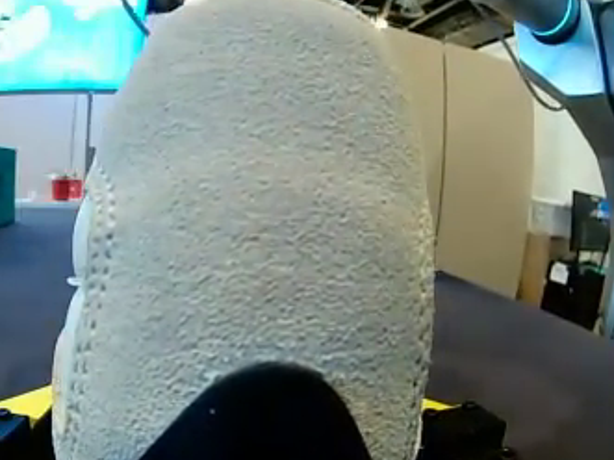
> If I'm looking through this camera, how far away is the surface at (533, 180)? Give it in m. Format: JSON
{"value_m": 2.60}
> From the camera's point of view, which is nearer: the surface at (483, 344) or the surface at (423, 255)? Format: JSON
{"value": "surface at (423, 255)"}
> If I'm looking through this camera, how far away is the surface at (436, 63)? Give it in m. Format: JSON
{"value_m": 2.37}
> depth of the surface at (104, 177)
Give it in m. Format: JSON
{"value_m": 0.06}
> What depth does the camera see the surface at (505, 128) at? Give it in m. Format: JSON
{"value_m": 2.50}
